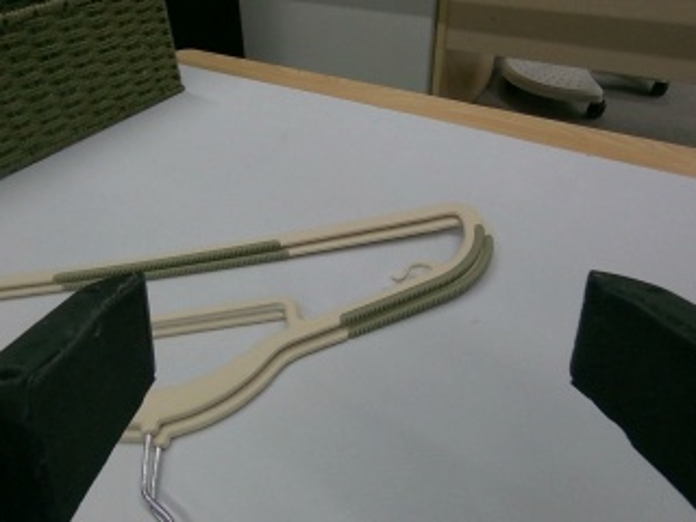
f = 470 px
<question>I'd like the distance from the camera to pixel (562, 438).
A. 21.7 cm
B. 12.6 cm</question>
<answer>A.</answer>
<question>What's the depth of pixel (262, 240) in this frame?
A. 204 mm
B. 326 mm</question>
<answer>B.</answer>
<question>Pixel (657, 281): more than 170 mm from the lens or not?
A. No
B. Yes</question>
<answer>B.</answer>
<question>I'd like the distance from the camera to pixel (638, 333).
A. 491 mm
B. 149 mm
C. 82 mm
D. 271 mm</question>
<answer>C.</answer>
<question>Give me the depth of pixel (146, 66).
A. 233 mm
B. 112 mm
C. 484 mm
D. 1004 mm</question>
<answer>C.</answer>
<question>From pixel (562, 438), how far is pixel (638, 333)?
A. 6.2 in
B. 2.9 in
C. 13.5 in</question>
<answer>A.</answer>
